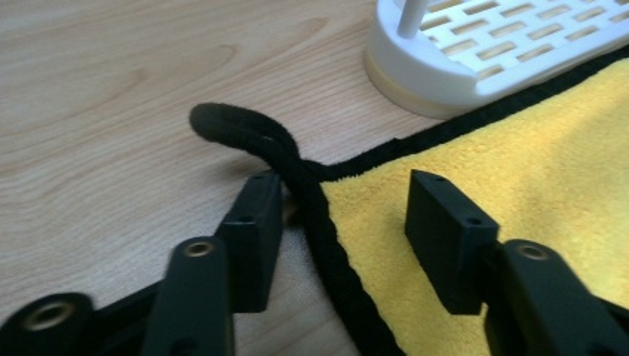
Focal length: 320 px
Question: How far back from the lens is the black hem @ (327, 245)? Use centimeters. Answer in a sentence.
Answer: The range from the camera to the black hem @ (327, 245) is 9.4cm.

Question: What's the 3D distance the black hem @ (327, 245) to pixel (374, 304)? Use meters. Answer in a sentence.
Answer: The direct distance between the black hem @ (327, 245) and pixel (374, 304) works out to 0.021m.

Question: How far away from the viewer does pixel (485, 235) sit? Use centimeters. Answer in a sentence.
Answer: The depth of pixel (485, 235) is 6.8cm.

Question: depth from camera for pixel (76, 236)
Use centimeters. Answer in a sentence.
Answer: In camera coordinates, pixel (76, 236) has a depth of 10.5cm.

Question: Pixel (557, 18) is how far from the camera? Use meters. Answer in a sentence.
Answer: Pixel (557, 18) sits 0.156m from the camera.

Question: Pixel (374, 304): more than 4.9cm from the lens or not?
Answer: Yes

